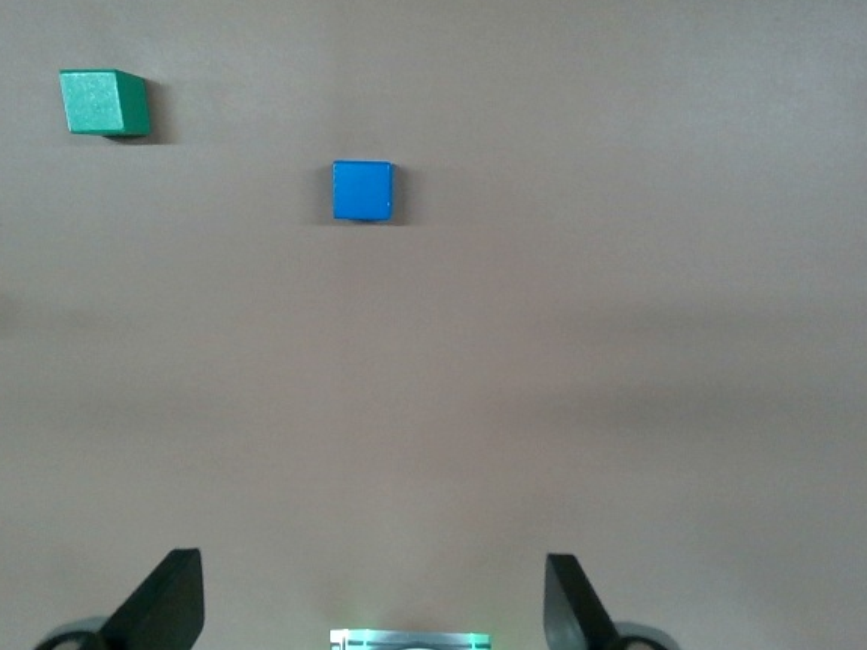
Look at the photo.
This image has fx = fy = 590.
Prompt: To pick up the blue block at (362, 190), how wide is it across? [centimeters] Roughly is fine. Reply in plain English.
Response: A grasp on the blue block at (362, 190) requires a jaw opening of about 5 cm.

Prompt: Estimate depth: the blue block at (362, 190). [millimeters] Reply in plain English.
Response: The blue block at (362, 190) has a depth from the camera of 512 mm.

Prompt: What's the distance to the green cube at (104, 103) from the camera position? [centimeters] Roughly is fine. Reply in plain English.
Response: Seen from the camera, the green cube at (104, 103) lies at a depth of 49 cm.

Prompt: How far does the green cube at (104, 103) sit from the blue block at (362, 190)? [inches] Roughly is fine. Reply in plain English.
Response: The distance separating the blue block at (362, 190) and the green cube at (104, 103) is roughly 9 in.

